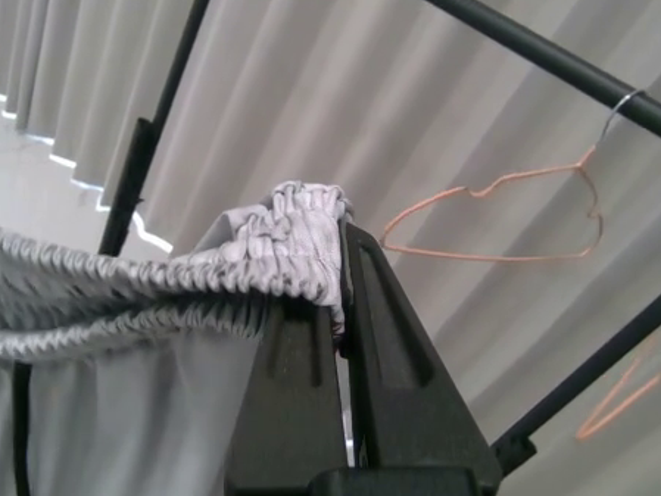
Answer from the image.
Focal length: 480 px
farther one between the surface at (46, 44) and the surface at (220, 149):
The surface at (46, 44).
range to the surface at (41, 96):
1.80m.
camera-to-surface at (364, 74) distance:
1.26m.
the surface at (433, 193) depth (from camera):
1.19m.
